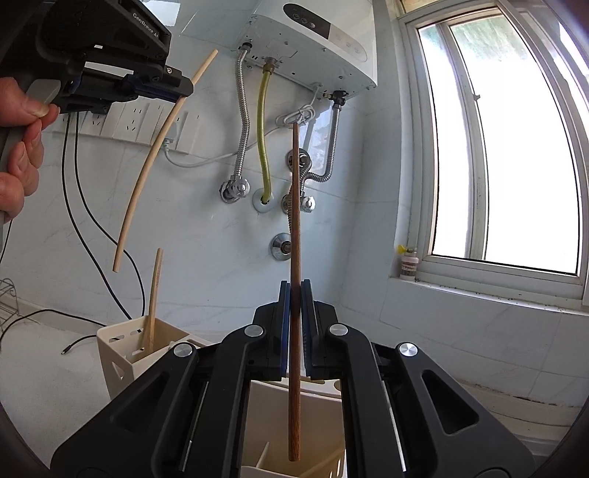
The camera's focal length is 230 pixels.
### Relative to the camera, is the surface at (224,123) farther off than the surface at (405,158)? Write 1 for yes and 0 for no.
0

### Identify whichever of the surface at (274,361) and the surface at (404,107) lies farther from the camera.
surface at (404,107)

### Do you think the surface at (475,257) or the surface at (232,348) is closer to the camera?
surface at (232,348)

### Would you say the surface at (177,236) lies more than 1000 mm from where the camera is? Write 1 for yes and 0 for no.
0

### how far between the surface at (475,257) and the surface at (232,348)
Report lengths in millimetres. No need to be exact. Just the number.
577

### What's the distance between the surface at (274,361) and the surface at (177,236) in millimetres? No need to be exact. Just the number.
398

### I want to know how far the surface at (404,107) is from the surface at (405,158). Report lengths in millimetres. No need to be exact. Just the number.
174

